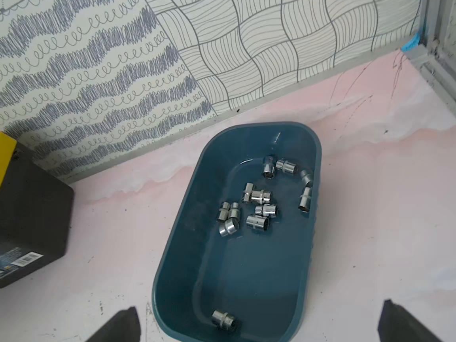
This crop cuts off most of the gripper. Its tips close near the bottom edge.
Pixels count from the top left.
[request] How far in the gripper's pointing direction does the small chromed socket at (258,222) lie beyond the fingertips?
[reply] 22 centimetres ahead.
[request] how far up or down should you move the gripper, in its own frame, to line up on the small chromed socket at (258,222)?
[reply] Move the gripper 12 centimetres down.
